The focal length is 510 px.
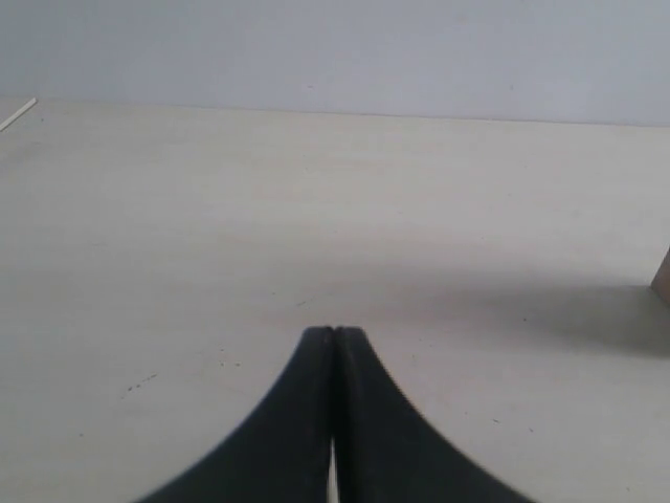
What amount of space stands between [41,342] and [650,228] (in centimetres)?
50.6

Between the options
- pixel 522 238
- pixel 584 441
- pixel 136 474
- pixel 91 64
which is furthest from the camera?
pixel 91 64

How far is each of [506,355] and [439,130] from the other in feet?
1.17

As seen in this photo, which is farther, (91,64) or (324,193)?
(91,64)

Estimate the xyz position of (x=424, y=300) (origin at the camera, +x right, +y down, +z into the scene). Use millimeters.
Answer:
(68, 54, 384)

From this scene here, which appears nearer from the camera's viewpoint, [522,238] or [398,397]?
[398,397]

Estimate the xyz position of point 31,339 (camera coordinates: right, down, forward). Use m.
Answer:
(-0.195, 0.072, 0.338)

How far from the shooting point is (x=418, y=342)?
350 millimetres

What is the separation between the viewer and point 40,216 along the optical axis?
44.9cm

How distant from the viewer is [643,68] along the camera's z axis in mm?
608

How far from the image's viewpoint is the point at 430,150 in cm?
59.0

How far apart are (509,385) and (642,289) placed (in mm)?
162

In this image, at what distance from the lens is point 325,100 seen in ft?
2.12

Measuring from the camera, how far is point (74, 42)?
1.987 ft

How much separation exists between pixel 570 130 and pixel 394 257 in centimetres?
36.3

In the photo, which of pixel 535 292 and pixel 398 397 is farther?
pixel 535 292

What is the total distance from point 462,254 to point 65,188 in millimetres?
369

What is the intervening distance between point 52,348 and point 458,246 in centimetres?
31.2

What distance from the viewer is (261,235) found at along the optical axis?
0.44 meters

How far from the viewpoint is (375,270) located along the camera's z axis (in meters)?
0.41

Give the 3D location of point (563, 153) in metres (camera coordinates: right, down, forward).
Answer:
(0.265, -0.086, 0.597)

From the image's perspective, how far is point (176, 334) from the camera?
1.133 ft

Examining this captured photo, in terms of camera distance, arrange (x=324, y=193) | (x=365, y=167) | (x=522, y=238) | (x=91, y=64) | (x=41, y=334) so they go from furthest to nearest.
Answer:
(x=91, y=64) → (x=365, y=167) → (x=324, y=193) → (x=522, y=238) → (x=41, y=334)
